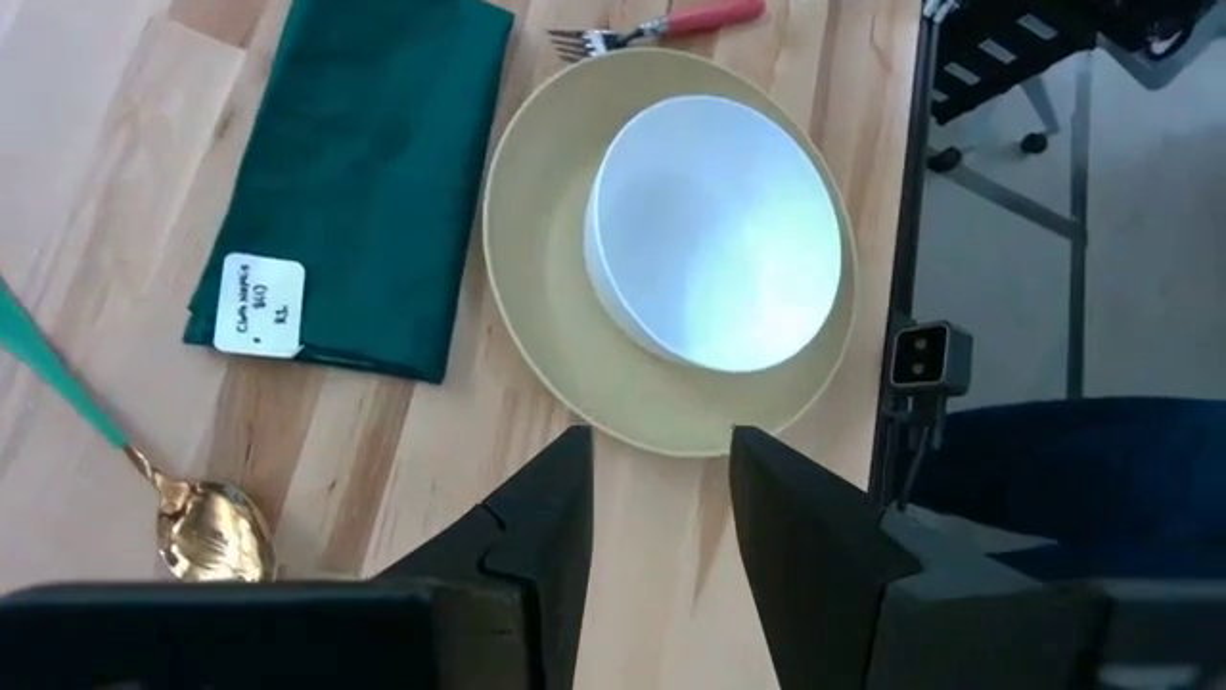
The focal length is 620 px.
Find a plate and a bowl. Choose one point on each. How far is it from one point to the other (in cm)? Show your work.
Plate: pixel (671, 405), depth ≈ 37.7 cm
Bowl: pixel (713, 250), depth ≈ 41.0 cm
Difference in the image plane ≈ 10.4 cm
Depth difference = 41.0 − 37.7 = 3.3 cm
Total distance = √(difference in the image plane² + depth difference²) = √(10.4² + 3.3²) = 10.9 cm
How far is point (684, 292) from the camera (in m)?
0.40
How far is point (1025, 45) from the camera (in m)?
0.66
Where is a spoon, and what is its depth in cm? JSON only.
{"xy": [215, 543], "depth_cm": 27.6}
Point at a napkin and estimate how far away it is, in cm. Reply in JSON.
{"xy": [364, 161], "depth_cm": 33.4}
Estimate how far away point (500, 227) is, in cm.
33.8
